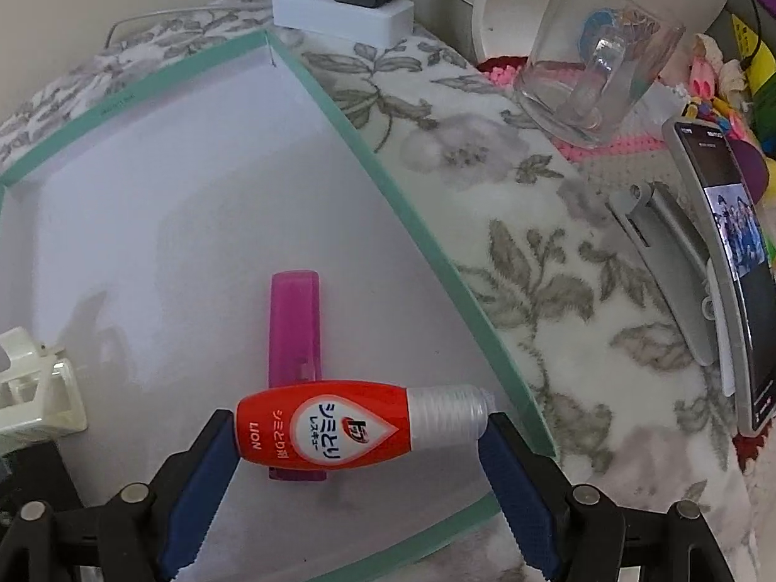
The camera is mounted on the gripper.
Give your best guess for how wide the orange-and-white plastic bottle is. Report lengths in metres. The orange-and-white plastic bottle is approximately 0.025 m in width.
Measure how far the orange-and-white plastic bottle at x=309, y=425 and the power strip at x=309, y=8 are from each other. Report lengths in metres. The orange-and-white plastic bottle at x=309, y=425 and the power strip at x=309, y=8 sit about 0.306 m from each other.
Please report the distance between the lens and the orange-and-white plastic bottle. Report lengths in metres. The range from the camera to the orange-and-white plastic bottle is 0.106 m.
